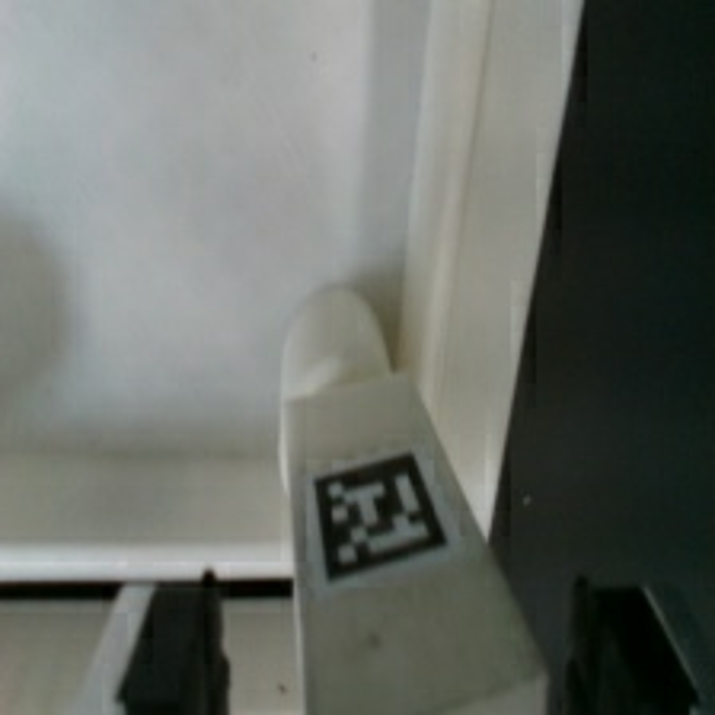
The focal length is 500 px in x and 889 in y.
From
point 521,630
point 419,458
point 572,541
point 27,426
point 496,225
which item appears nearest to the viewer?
point 521,630

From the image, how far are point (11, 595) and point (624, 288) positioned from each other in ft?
0.694

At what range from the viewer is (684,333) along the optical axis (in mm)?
176

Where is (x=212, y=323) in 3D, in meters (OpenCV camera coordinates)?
(-0.044, -0.005, 0.149)

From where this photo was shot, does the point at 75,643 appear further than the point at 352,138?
Yes

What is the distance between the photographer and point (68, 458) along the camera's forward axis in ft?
0.510

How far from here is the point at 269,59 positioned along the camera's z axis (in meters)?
0.131

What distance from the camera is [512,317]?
131 millimetres

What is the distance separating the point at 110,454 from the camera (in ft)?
0.514

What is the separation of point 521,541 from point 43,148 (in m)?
0.170

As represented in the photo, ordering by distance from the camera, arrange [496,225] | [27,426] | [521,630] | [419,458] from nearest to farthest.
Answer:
[521,630] → [419,458] → [496,225] → [27,426]

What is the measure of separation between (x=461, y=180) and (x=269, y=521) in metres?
0.078

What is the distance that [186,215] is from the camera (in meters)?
0.139

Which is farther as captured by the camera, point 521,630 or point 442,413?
point 442,413

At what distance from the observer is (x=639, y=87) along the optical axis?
150mm

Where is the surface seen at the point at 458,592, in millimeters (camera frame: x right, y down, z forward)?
(15, 21, 77)

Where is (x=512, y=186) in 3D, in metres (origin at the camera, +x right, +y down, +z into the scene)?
(0.036, -0.022, 0.122)

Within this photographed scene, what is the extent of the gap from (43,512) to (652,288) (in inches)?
7.58

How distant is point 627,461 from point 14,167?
0.664 feet

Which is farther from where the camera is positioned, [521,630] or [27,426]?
[27,426]

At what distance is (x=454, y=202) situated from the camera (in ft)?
0.399

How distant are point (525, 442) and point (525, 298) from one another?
58 millimetres

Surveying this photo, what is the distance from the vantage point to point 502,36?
11.3cm
